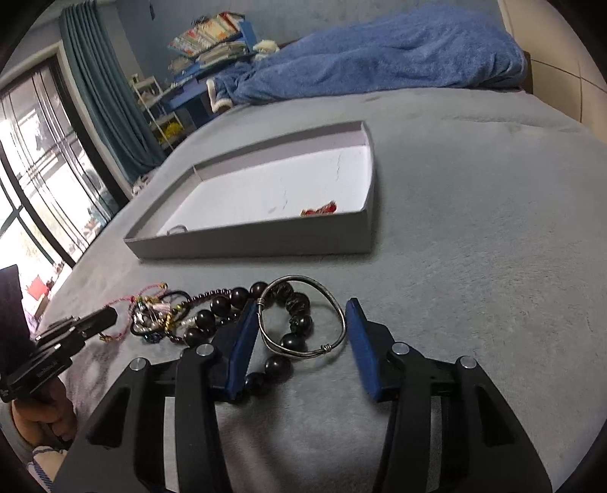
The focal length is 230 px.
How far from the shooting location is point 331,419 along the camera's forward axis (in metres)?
0.09

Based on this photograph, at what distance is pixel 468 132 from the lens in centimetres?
25.1

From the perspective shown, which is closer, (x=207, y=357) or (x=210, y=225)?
(x=207, y=357)

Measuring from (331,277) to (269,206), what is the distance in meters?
0.12

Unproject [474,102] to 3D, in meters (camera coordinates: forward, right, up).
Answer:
(0.363, 0.423, 0.357)

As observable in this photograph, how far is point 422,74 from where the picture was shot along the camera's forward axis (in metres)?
0.57

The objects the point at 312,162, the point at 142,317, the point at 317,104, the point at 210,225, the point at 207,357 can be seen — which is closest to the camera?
the point at 207,357

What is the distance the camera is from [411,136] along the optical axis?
27.9 centimetres

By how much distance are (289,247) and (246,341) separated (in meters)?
0.09

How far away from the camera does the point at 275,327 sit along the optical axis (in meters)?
0.14

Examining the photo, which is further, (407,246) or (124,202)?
(124,202)

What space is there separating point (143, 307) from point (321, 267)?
0.530 feet

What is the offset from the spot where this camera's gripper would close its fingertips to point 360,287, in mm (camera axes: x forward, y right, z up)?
(12, 36, 12)

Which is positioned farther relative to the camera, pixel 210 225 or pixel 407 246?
pixel 210 225

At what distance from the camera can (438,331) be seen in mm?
103

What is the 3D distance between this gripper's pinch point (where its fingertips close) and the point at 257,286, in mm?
38

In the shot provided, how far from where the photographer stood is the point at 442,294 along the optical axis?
0.384 ft

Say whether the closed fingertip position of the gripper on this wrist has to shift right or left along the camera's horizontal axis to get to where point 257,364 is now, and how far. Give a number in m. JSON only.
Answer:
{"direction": "left", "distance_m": 0.026}

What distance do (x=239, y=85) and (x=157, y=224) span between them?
932 millimetres

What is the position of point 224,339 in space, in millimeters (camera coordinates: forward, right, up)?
(85, -31, -37)

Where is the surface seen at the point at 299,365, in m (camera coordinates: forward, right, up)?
(0.116, -0.001, -0.064)

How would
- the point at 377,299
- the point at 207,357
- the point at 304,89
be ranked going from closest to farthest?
the point at 207,357
the point at 377,299
the point at 304,89

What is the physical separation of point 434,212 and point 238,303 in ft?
0.54

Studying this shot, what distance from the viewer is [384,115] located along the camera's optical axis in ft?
1.23

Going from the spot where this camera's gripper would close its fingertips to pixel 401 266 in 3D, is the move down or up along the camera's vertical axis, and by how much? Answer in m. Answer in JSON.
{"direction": "up", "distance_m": 0.025}

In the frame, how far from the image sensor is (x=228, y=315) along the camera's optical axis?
0.15m

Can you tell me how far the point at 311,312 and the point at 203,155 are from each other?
0.56m
